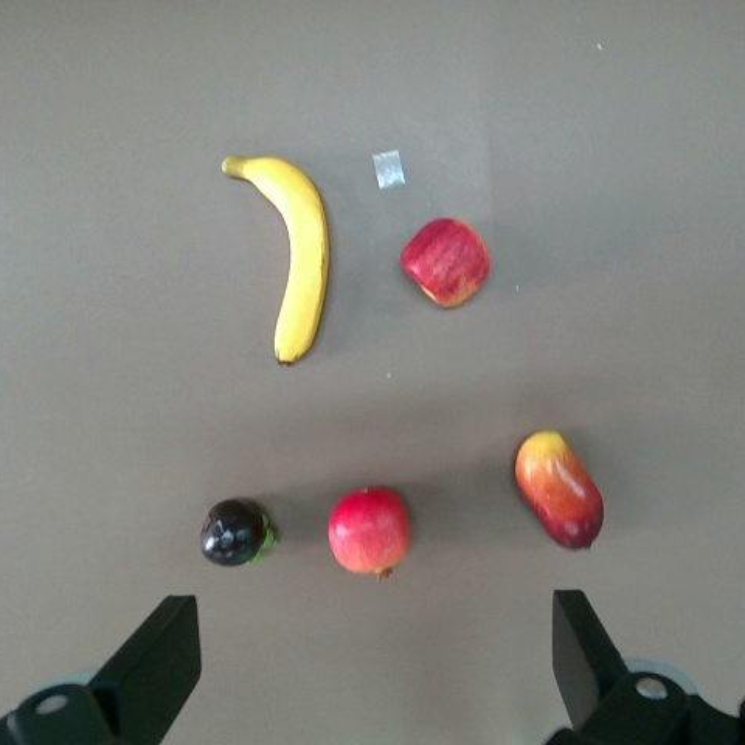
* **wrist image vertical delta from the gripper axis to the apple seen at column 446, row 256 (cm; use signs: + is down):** -13
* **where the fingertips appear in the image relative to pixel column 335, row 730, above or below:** above
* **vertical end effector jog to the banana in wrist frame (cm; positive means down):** -20
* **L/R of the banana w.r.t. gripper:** left
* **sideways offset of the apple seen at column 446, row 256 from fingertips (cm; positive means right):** 3
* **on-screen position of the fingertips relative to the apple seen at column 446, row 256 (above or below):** below
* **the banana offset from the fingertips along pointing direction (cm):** 38
